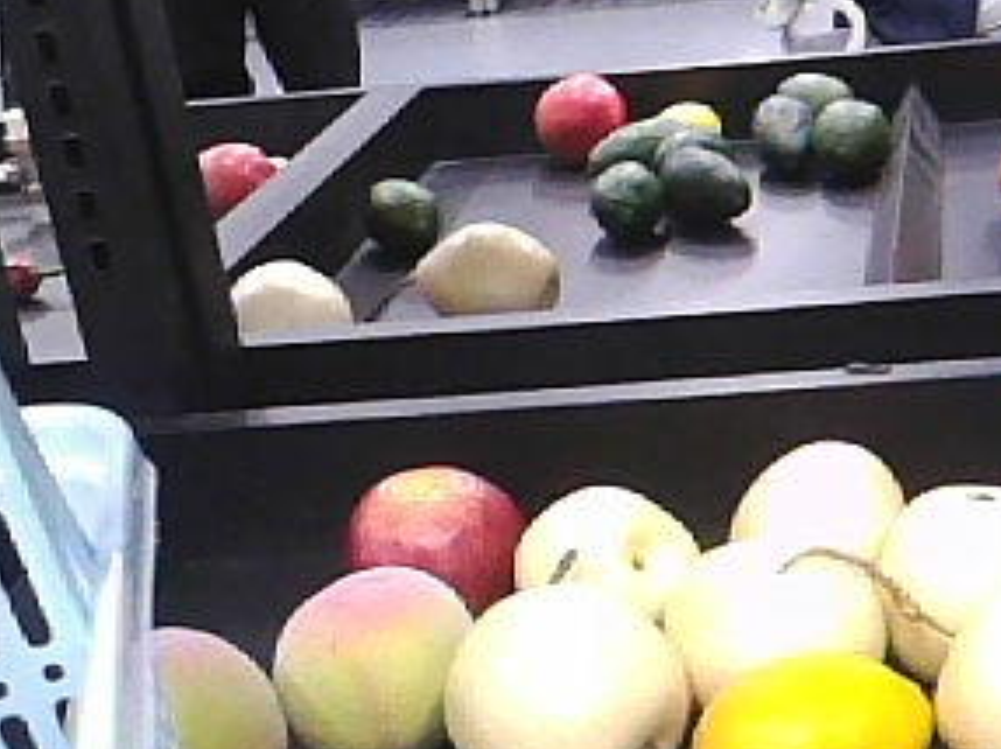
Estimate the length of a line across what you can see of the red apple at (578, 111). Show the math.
Physical size ≈ 7.9 cm
Endpoints: (543, 147), (607, 83)
Apparent size = sqrt((607 - 543)^2 + (147 - 83)^2) = 91 px
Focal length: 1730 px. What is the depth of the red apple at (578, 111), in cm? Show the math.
Depth = focal length * physical size / apparent size = 1730 * 7.9 / 91 = 150.2 cm
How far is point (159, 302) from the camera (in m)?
0.85
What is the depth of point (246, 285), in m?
1.02
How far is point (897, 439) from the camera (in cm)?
82.2
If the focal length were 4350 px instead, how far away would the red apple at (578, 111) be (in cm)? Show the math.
Depth = focal length * physical size / apparent size = 4350 * 7.9 / 91 = 377.6 cm
